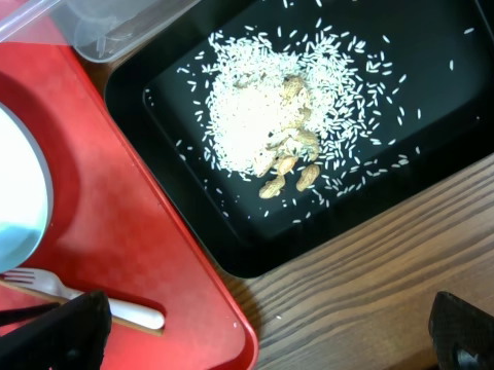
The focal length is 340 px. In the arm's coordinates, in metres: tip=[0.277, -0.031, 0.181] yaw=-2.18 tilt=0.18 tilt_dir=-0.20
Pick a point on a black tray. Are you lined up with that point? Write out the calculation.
Black tray: pixel (489, 102)
Going straight down, the gripper lands at: (287, 168)
Gap right in the image ≈ 0.152 m
Gap up in the image ≈ 0.053 m
Image right, in the arm's axes = (cos(yaw), sin(yaw)) = (cos(-2.18), sin(-2.18)) = (-0.572, -0.820)
Image up, in the arm's axes = (-sin(yaw), cos(yaw)) = (0.820, -0.572)
Move = gap right × image right + gap up × image up = 0.152 × (-0.572, -0.820) + 0.053 × (0.820, -0.572) = (-0.043, -0.155) m
New position = tip + move = (0.277, -0.031) + (-0.043, -0.155) = (0.234, -0.186) m
Length of the move = √((-0.043)² + (-0.155)²) = 0.161 m
Lined up (within 0.02 m)? 0.161 ≥ 0.02, so no
